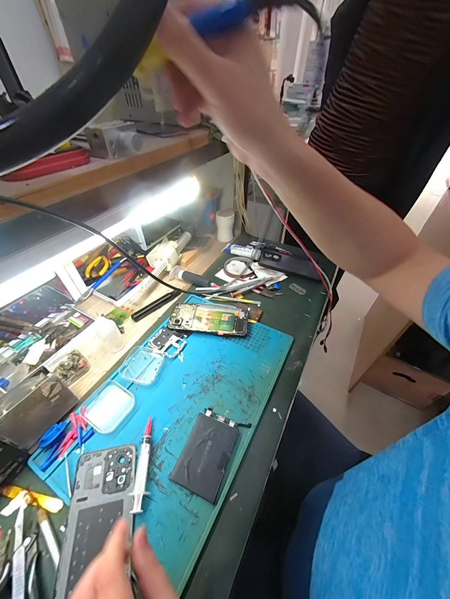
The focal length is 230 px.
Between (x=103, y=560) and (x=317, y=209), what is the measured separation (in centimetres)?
37.6

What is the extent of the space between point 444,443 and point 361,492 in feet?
0.421

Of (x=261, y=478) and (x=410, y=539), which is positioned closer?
(x=410, y=539)

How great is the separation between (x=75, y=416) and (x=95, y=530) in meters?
0.144

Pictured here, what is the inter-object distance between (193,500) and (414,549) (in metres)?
0.224

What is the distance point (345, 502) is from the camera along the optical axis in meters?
0.309

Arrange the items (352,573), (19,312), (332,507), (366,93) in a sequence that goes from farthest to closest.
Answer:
(366,93) → (19,312) → (332,507) → (352,573)

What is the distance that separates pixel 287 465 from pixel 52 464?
479mm

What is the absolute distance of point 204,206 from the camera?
2.141 feet

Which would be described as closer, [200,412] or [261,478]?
[261,478]

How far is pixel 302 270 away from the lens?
1.941 ft

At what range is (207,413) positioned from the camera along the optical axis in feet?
1.157

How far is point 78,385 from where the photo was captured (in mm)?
391

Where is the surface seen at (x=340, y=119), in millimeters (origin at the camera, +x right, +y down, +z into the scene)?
(353, -552, 710)

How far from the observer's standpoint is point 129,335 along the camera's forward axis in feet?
1.532

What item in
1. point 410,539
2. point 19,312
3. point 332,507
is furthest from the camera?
point 19,312

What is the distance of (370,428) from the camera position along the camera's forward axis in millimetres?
1100

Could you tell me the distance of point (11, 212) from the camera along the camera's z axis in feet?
0.687

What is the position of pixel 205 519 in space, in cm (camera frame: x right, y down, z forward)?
(-2.3, 25.9, 27.3)

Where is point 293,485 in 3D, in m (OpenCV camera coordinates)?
(0.153, 0.417, 0.519)

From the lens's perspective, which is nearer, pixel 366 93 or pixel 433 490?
pixel 433 490

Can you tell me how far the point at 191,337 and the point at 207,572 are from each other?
0.304m

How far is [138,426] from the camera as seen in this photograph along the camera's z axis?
13.49 inches
